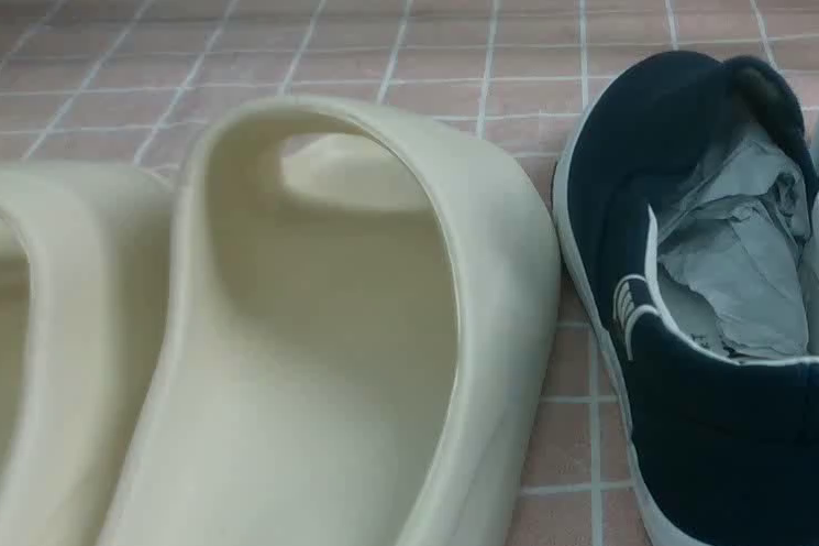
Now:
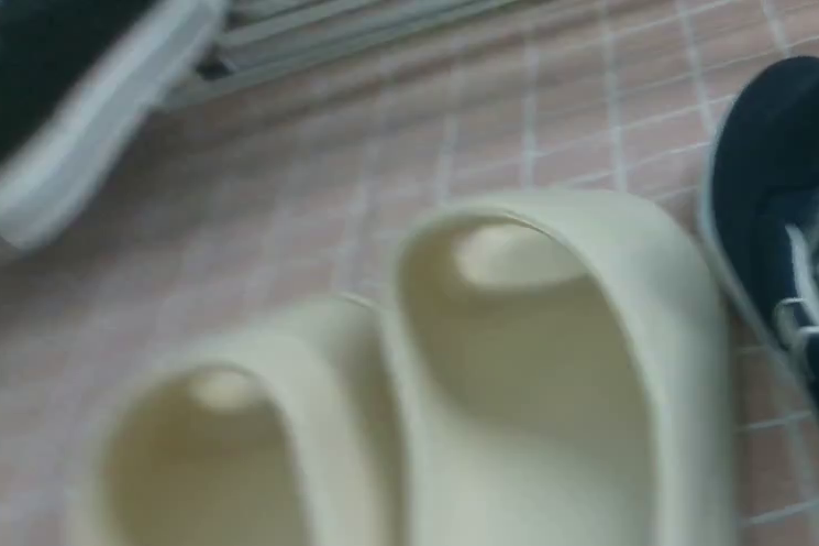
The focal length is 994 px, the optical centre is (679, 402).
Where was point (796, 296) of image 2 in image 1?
[640, 274]
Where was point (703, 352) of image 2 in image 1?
[520, 311]
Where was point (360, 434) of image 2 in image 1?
[112, 303]
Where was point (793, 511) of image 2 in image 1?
[572, 489]
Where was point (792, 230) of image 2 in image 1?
[651, 211]
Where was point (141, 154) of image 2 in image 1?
out of view
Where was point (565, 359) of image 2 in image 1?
[369, 284]
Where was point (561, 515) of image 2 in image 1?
[326, 444]
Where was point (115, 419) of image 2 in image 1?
out of view
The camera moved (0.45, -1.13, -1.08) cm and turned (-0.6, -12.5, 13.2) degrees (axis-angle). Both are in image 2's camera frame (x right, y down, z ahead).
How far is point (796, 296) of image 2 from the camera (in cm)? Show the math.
Same point in image 1: (640, 274)
Lens distortion: small
Corrected for the turn = (640, 274) rotated by (0.6, 12.5, -13.2) degrees = (827, 249)
Parallax in y = 249 - 296 = -47 px
Pixels from centre = 249 - 402 = -153 px
Depth = (focal length · move down - pixels from centre · move ahead) / parallax = (994 · (-1.13) - (-153) · (-1.08)) / (-47) = (-1123.22 - 165.24) / (-47) = -1288.46 / (-47) = 27.4 cm
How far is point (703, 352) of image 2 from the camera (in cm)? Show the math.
Same point in image 1: (520, 311)
Lens distortion: small
Corrected for the turn = (520, 311) rotated by (0.6, 12.5, -13.2) degrees = (719, 315)
Parallax in y = 315 - 352 = -37 px
Pixels from centre = 315 - 402 = -87 px
Depth = (focal length · move down - pixels from centre · move ahead) / parallax = (994 · (-1.13) - (-87) · (-1.08)) / (-37) = (-1123.22 - 93.96) / (-37) = -1217.18 / (-37) = 32.9 cm
